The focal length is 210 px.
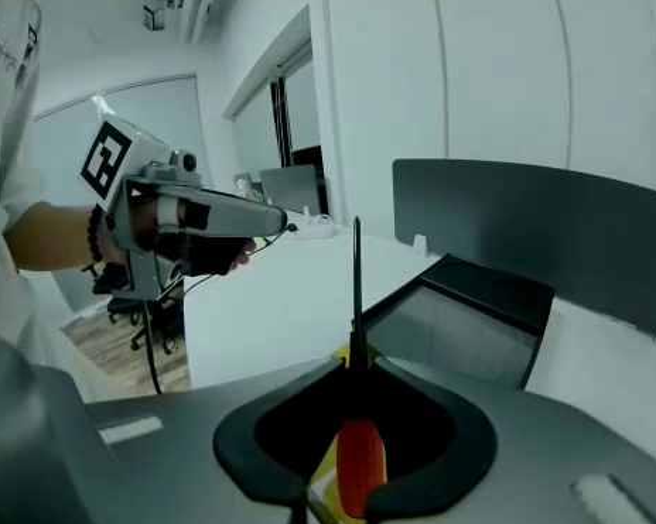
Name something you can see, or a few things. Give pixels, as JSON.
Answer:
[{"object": "screwdriver", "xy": [356, 463]}]

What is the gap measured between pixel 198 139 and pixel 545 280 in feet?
10.181

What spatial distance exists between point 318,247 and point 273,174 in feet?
2.597

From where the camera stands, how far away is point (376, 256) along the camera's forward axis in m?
0.573

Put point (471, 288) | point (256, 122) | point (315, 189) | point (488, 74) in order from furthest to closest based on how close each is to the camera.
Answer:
point (256, 122), point (315, 189), point (488, 74), point (471, 288)

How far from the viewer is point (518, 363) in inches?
6.65

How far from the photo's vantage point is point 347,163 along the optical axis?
80.5 cm

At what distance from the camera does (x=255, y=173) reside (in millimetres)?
2120

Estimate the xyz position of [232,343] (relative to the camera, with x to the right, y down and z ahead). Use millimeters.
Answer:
(-174, 147, 365)

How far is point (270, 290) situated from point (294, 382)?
0.445 m

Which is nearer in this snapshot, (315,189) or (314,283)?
(314,283)

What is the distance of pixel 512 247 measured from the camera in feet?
1.083

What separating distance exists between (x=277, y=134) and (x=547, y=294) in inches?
70.16

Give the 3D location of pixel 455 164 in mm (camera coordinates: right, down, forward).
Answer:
(259, -202, 366)

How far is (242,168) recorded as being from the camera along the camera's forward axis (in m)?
2.431

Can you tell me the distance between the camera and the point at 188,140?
6.934 feet

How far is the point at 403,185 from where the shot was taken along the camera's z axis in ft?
1.643

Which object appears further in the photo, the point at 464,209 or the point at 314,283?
the point at 314,283
